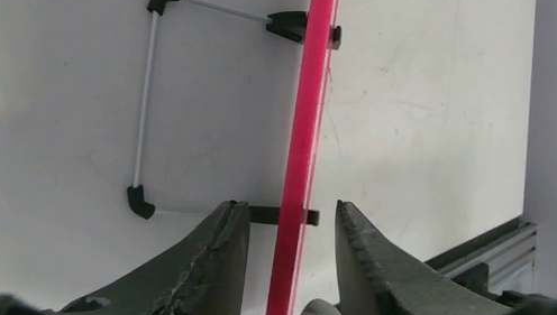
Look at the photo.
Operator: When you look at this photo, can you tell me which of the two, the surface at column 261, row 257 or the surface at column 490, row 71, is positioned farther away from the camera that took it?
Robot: surface at column 490, row 71
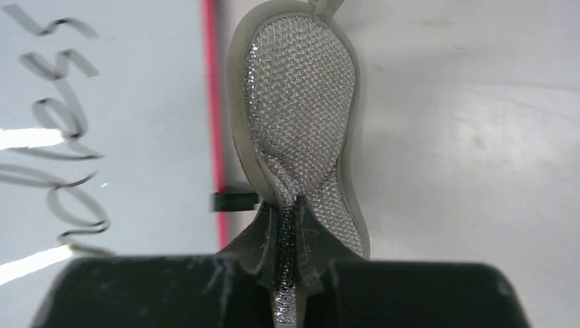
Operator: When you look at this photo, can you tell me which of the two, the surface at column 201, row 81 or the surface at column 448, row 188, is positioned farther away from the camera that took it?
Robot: surface at column 201, row 81
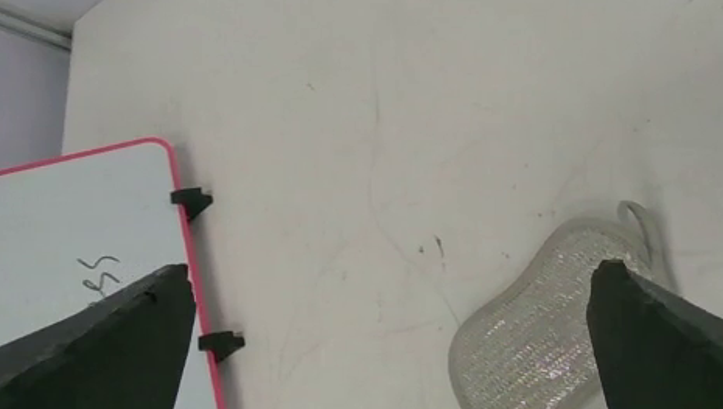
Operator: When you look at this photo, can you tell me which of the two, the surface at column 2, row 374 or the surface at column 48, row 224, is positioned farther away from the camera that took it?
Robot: surface at column 48, row 224
